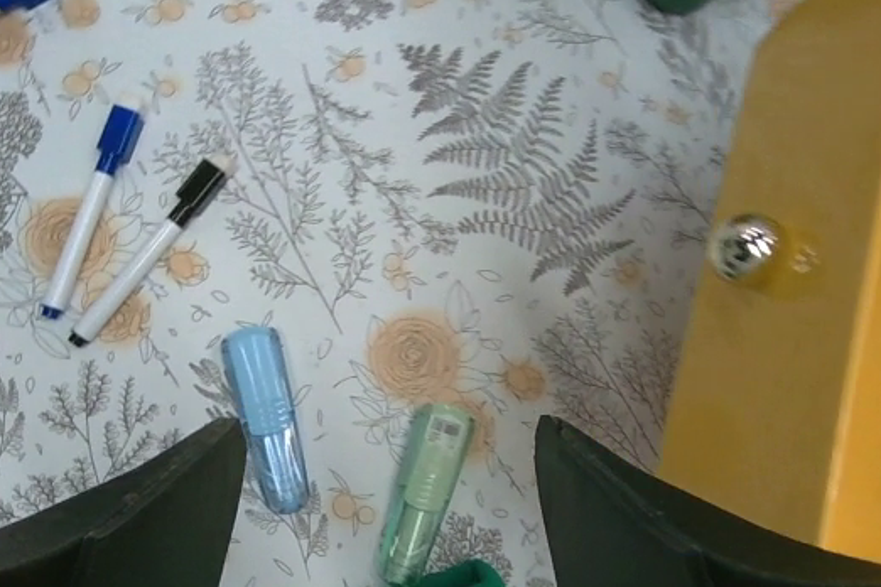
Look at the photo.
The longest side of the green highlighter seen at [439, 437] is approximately 0.08 m.
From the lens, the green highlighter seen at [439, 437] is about 0.31 m away.
